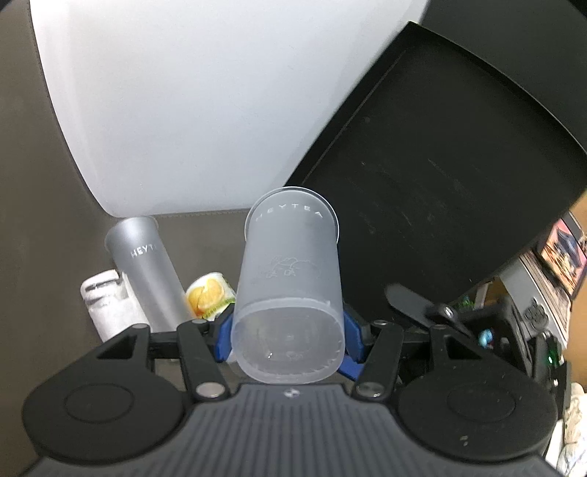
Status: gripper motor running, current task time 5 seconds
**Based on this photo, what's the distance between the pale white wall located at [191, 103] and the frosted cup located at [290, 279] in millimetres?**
330 millimeters

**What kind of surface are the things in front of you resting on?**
They are resting on a plain, dark grey-brown surface.

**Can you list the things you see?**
I see a frosted cup, a grey cylinder, a white container, a container with yellow on it, a black panel and a large white surface.

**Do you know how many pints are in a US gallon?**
There are 8 pints in a US gallon.

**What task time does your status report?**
The status reports a task time of 5 seconds.

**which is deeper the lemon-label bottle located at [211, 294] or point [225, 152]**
point [225, 152]

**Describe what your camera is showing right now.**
My gripper is holding a translucent frosted cup above a dark surface, with a few containers lying behind it and a large black panel to the right.

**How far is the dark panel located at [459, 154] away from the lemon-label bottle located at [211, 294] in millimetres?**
350 millimeters

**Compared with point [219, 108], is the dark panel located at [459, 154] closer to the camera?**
yes

